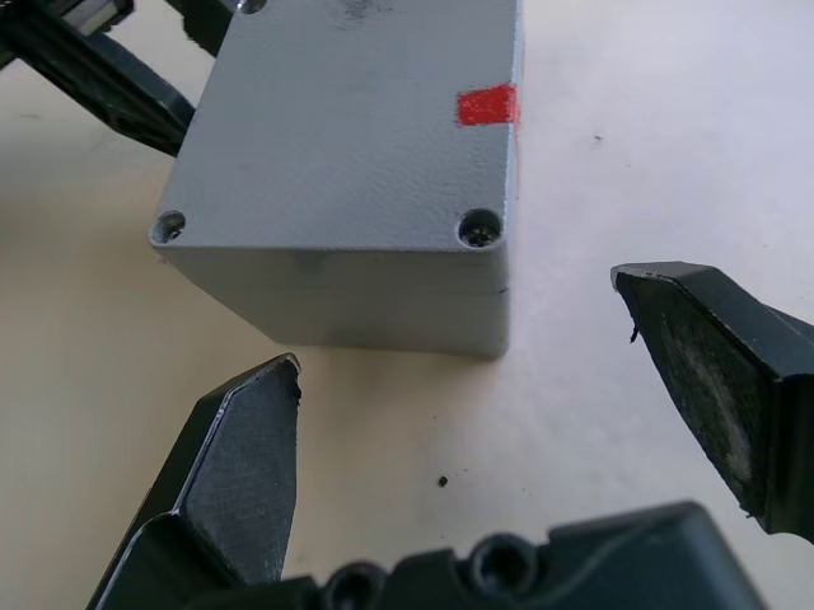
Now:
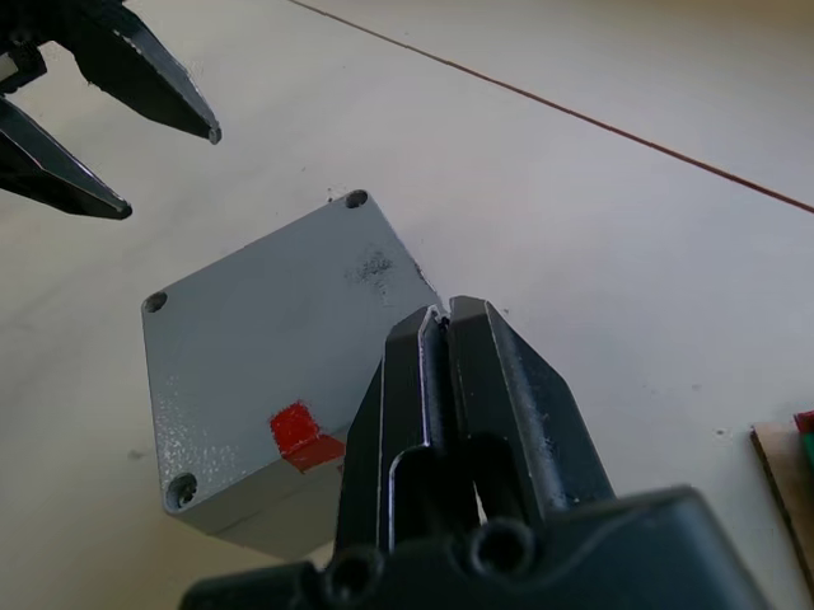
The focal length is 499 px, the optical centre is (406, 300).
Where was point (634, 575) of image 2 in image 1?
on the gripper
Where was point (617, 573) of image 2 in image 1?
on the gripper
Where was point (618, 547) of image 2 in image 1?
on the gripper
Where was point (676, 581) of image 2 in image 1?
on the gripper
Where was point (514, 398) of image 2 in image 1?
on the gripper
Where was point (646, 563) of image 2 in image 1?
on the gripper
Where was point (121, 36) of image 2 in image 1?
out of view
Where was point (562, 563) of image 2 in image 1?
on the gripper
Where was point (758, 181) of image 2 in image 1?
out of view
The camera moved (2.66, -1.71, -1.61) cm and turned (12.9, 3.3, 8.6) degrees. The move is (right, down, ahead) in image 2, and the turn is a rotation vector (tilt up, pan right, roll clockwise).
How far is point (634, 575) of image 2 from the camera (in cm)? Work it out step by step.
Match in image 1: it moves with the camera, so can't triangulate
Depth ≈ 4.6 cm
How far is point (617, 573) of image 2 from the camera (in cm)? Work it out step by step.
Match in image 1: it moves with the camera, so can't triangulate
Depth ≈ 4.6 cm
